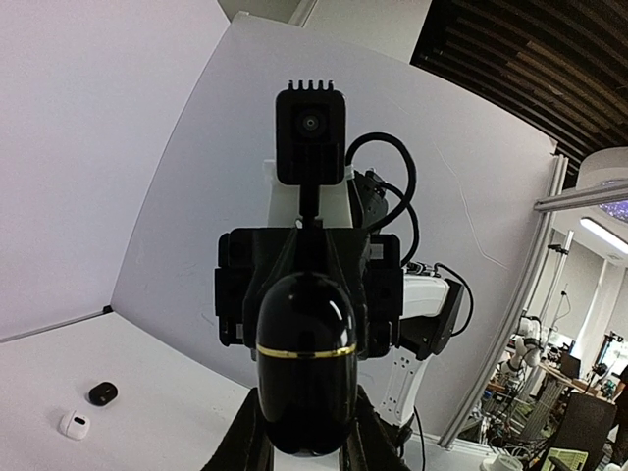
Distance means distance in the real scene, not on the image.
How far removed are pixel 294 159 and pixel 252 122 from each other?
0.731 meters

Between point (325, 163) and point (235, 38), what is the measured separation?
0.891 metres

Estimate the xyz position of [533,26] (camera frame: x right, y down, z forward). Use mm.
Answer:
(2041, -1810, 2113)

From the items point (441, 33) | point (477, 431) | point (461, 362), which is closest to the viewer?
point (461, 362)

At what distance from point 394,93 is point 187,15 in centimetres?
56.7

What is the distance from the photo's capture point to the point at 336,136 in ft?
0.548

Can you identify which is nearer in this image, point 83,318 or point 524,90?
point 83,318

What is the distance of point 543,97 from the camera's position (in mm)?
2763

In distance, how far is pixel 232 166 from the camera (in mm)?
848

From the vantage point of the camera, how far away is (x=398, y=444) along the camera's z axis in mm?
543

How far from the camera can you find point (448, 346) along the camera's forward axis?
30.89 inches

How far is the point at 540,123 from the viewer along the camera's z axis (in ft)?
9.567

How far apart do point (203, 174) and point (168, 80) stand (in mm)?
265

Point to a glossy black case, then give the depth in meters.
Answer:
(306, 373), 0.066 meters

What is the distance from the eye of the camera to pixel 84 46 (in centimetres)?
44.5

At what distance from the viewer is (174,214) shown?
2.824 ft

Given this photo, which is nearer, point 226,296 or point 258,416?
point 258,416

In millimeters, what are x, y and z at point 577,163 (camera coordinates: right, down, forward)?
(3135, -764, 2904)
